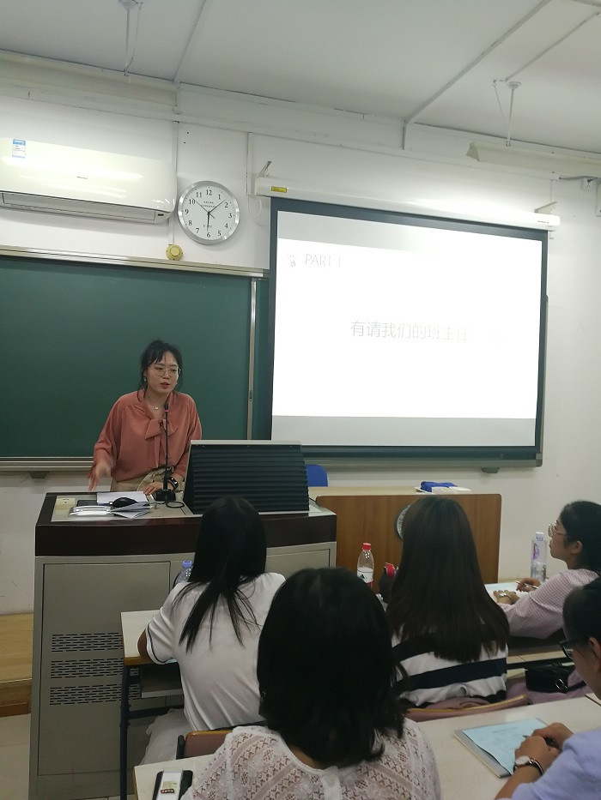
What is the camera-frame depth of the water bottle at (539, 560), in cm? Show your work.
Edge pixels: (540, 531), (539, 582)
True span across the view: about 20.5 cm
Span in pixels = sqrt((540 - 539)^2 + (582 - 531)^2) = 51 px
Focal length: about 620 px
Distance from the camera = focal length * true span / span in pixels = 620 * 20.5 / 51 = 249.2 cm
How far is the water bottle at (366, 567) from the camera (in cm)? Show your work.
Edge pixels: (367, 542), (365, 582)
True span across the view: about 14.5 cm
Span in pixels = sqrt((367 - 365)^2 + (582 - 542)^2) = 40 px
Distance from the camera = focal length * true span / span in pixels = 620 * 14.5 / 40 = 224.8 cm
